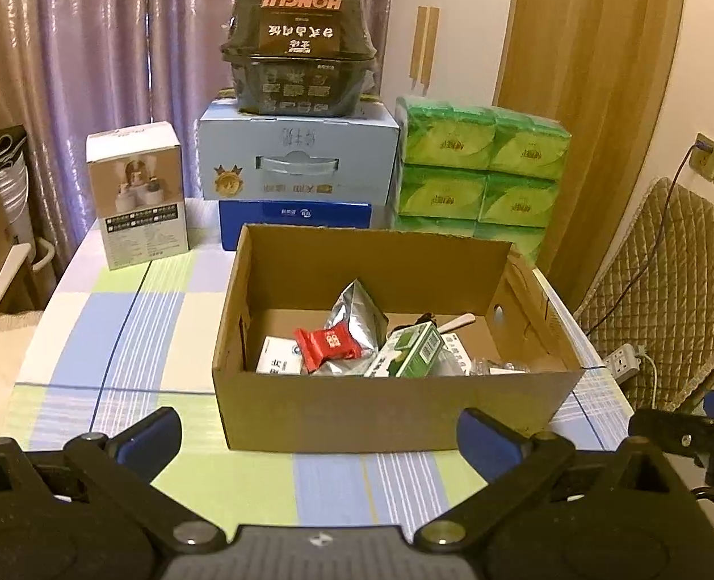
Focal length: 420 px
Judging by depth only, is the small white box located at (278,358) nearer to the viewer than the white product box located at (139,196)? Return a boolean.
Answer: True
Next: the red foil snack packet located at (328,345) or the pale blue carry case located at (298,168), which is closer to the camera?
Answer: The red foil snack packet.
Compared with the wooden door located at (591,60), is the point at (267,293) farther from the camera? Return a boolean.
Answer: False
How far away does the mauve curtain located at (97,32) sit from the point where this was shot?
Answer: 1076 mm.
What is the distance between the pale flat stick located at (457,322) and the open brown cardboard box located at (381,400), measured point to point?
Answer: 255 mm.
How far away from the viewer does the crumpled silver foil pouch located at (358,310) sit?
Answer: 479 mm.
